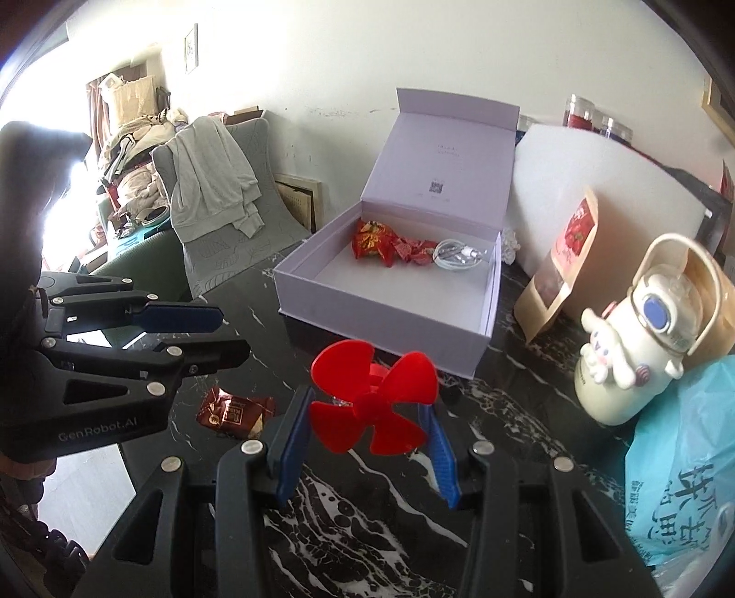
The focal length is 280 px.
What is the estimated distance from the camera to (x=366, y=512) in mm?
171

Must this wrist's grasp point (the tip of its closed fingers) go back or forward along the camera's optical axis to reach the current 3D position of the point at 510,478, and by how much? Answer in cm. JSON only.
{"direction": "back", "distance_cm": 6.9}

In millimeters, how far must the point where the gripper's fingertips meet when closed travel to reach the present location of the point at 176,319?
118

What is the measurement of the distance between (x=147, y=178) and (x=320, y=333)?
2.12 meters

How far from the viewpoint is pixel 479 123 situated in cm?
38.8

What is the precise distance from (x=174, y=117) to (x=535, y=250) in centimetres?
253.7

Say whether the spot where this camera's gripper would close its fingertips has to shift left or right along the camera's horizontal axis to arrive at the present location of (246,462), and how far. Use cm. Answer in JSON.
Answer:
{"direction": "left", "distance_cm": 3.5}

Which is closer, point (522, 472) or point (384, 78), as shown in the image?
point (522, 472)

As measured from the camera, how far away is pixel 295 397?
106 mm

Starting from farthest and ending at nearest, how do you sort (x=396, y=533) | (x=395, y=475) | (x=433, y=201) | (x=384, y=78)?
(x=384, y=78) > (x=433, y=201) > (x=395, y=475) > (x=396, y=533)

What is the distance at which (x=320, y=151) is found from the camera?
0.85 m

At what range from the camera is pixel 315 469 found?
19.5 centimetres

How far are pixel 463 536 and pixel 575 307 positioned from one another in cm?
31.4

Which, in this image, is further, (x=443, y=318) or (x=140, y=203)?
(x=140, y=203)

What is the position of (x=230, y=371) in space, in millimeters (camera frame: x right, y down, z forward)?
(-136, 53, 257)

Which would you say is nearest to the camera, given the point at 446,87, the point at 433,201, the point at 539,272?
the point at 539,272

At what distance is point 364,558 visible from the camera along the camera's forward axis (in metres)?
0.14

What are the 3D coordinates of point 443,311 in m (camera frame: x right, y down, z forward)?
(0.091, -0.008, 0.321)

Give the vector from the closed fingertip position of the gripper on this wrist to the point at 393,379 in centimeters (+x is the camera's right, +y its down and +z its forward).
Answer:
(0.9, -1.5, -3.0)

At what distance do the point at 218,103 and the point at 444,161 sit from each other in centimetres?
153.3

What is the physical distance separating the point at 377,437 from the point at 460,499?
0.05 meters

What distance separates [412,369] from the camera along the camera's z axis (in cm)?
9.9

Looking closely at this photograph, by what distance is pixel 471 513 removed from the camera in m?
0.17

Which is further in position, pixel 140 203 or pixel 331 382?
pixel 140 203

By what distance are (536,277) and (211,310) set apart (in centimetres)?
32.1

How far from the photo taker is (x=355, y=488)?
0.18m

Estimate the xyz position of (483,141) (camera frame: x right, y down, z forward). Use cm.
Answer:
(20.1, -30.0, 38.1)
